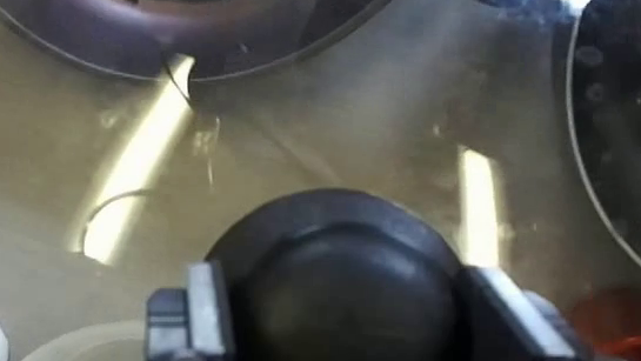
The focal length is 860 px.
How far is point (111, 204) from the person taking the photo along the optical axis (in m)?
0.239

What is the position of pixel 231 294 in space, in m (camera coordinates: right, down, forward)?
(-0.017, 0.021, 0.160)

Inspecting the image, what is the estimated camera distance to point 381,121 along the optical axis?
0.779 ft

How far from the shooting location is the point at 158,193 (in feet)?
0.785

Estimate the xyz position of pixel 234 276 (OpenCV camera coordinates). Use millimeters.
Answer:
(-16, 18, 163)

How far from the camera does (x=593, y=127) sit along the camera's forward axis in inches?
9.62

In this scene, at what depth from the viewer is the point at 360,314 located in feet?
0.506

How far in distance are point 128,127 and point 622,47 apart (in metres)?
0.131

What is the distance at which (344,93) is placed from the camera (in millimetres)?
237

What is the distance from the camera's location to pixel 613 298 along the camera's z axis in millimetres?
249

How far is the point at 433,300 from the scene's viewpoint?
0.159m

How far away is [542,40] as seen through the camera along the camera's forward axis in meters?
0.238

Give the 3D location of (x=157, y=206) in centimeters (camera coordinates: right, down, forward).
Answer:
(-4.6, 0.7, 23.9)

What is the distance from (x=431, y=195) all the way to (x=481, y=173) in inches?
0.58

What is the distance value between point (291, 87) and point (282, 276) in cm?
9.0
